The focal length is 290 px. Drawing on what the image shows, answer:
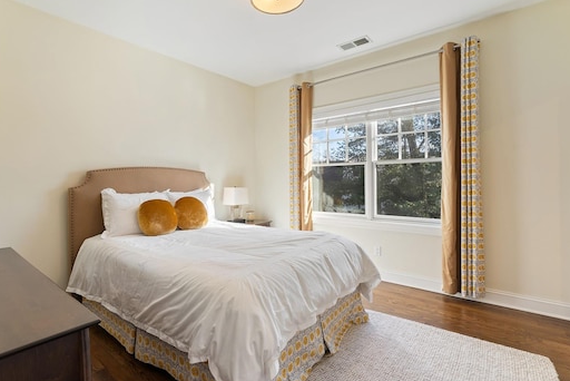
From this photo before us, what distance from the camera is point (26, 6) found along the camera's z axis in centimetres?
229

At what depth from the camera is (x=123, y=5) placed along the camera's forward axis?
2366 mm

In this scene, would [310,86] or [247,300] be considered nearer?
[247,300]

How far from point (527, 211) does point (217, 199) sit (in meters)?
3.40

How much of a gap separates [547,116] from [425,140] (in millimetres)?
980

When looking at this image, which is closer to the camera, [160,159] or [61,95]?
[61,95]

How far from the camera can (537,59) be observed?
8.94 feet

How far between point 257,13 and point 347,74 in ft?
5.03

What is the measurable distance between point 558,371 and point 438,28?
2.97 meters

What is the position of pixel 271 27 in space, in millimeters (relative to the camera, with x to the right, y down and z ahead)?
(-147, -1613, 2848)

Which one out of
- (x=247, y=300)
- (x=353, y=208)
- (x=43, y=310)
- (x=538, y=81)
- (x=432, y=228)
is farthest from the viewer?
(x=353, y=208)

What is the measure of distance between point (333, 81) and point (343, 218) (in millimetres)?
1804

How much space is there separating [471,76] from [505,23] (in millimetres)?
539

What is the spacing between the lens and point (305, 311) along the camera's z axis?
5.60 ft

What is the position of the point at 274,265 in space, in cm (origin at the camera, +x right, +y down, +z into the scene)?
(-7, 44, 171)

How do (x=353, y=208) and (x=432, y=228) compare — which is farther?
(x=353, y=208)

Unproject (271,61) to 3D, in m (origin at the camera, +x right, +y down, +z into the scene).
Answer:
(-0.19, -1.65, 3.70)

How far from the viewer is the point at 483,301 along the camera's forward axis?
9.90 feet

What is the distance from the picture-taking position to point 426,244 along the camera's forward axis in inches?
131

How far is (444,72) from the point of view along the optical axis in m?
3.00

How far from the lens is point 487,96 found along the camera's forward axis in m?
2.95

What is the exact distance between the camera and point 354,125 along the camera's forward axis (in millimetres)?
3851

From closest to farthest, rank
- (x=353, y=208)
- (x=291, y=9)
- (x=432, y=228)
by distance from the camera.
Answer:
(x=291, y=9) → (x=432, y=228) → (x=353, y=208)
